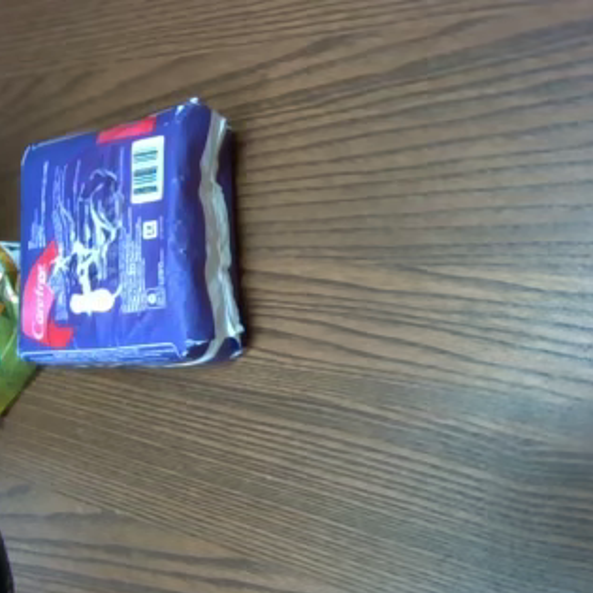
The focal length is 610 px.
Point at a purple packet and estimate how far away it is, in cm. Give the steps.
Location: (128, 253)
Endpoints: (131, 123), (131, 364)
Size in pixels = 364 - 123 = 241 px
Real size: about 12.2 cm
Depth = focal length * real size / size in pixels = 610 * 12.2 / 241 = 30.9 cm
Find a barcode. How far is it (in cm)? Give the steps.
Location: (149, 147)
Endpoints: (146, 140), (146, 202)
Size in pixels = 202 - 140 = 62 px
Real size: about 3.2 cm
Depth = focal length * real size / size in pixels = 610 * 3.2 / 62 = 31.5 cm
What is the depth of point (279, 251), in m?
0.331
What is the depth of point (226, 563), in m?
0.336
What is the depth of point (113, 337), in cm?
30.6
